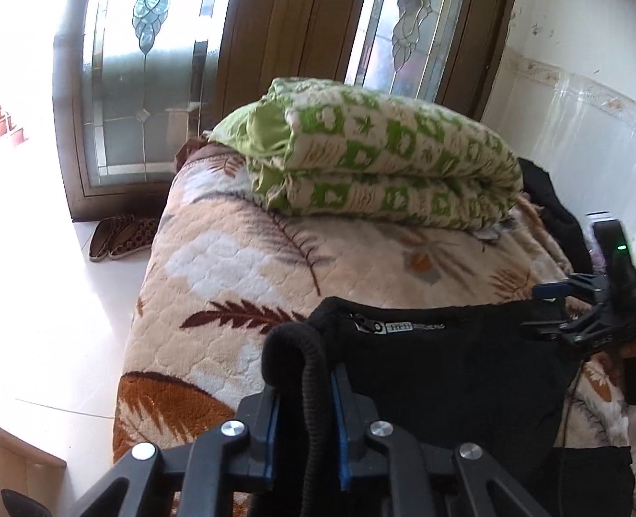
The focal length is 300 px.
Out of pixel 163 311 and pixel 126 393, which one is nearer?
pixel 126 393

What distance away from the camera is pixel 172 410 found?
0.531ft

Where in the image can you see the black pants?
[445, 378]

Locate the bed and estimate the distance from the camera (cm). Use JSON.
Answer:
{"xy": [222, 272], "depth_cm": 26.6}

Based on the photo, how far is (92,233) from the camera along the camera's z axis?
0.89 metres

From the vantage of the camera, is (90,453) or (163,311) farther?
(90,453)

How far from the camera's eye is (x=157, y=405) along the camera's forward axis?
163 millimetres

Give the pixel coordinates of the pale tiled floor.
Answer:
(22, 349)

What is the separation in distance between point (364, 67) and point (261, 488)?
109.8cm

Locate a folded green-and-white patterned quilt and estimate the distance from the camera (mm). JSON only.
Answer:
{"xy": [385, 157], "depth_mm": 307}

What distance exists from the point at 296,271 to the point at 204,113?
0.86 m

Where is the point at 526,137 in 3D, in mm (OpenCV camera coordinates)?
(827, -510, 885)

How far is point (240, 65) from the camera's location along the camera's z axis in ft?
2.58

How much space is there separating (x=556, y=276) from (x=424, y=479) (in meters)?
0.57

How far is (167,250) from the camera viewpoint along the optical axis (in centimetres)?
29.5

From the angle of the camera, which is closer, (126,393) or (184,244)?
(126,393)

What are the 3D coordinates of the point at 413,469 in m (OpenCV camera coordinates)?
(0.024, 0.050, 0.055)

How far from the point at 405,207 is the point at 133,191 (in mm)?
1002

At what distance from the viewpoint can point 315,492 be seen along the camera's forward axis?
0.286 ft

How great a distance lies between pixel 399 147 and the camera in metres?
0.30

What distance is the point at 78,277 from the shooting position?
71.6 cm
